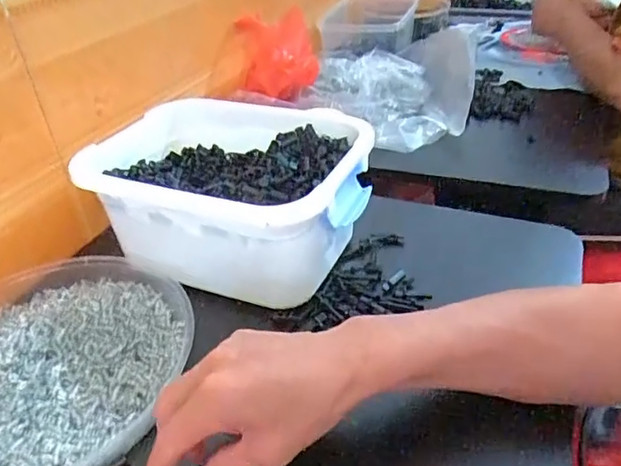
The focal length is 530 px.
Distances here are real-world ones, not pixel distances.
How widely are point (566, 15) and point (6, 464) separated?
1.081 meters

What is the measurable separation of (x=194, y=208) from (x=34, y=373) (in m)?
0.172

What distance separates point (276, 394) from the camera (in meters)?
0.307

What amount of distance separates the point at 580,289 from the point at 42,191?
48.4 centimetres

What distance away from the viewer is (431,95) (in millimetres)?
791

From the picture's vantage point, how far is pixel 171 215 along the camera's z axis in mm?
456

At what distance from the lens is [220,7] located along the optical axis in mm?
783

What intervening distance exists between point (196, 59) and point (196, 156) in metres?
0.238

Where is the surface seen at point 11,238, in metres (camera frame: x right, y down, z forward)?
(-0.281, 0.006, 0.498)

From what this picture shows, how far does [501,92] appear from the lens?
2.937 feet

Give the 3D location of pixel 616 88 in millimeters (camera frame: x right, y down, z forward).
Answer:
(445, -210, 771)

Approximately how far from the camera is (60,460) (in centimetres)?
35.0

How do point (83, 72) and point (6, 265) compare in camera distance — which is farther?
point (83, 72)

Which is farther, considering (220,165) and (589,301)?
(220,165)

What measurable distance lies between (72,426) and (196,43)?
0.553 m

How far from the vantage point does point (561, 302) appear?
0.370 meters

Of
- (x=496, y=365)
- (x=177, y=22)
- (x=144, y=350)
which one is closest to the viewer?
(x=496, y=365)

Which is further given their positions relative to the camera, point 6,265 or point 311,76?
point 311,76

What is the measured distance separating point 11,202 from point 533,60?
0.915 metres

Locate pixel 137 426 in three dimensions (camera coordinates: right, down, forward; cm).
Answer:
(-12.5, 13.9, 38.2)

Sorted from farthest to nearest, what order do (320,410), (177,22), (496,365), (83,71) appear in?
(177,22) > (83,71) > (496,365) > (320,410)

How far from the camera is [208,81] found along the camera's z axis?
2.422ft

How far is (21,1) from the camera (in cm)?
46.8
